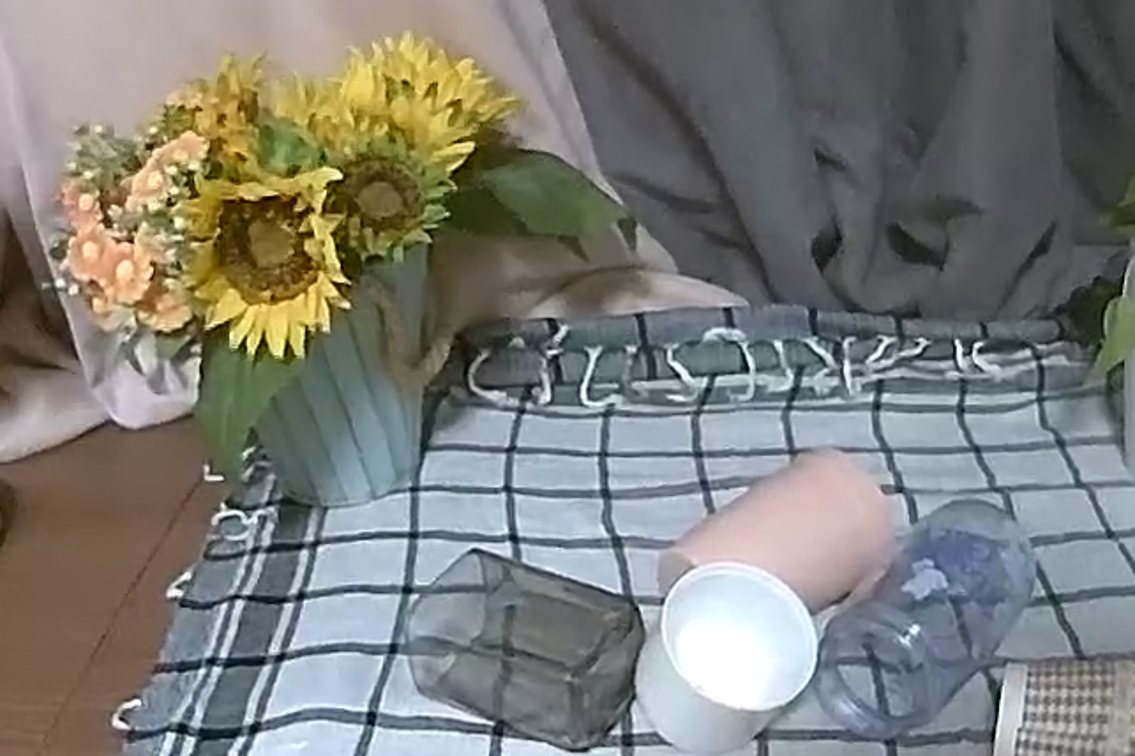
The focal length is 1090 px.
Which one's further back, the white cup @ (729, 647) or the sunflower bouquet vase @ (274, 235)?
The farther one is the sunflower bouquet vase.
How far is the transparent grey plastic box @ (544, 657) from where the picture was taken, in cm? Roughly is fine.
I'd estimate 45 cm.
